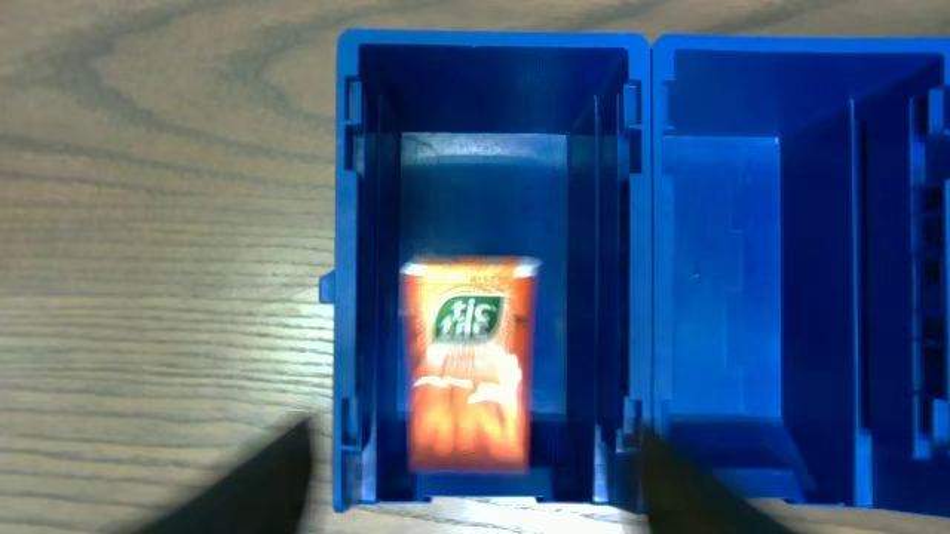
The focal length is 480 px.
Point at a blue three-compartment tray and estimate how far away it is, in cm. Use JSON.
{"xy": [710, 171], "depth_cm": 22.7}
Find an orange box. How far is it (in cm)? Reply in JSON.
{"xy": [469, 294], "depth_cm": 18.1}
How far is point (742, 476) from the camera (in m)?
0.20
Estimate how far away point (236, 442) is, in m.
0.23
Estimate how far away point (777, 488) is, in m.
0.20
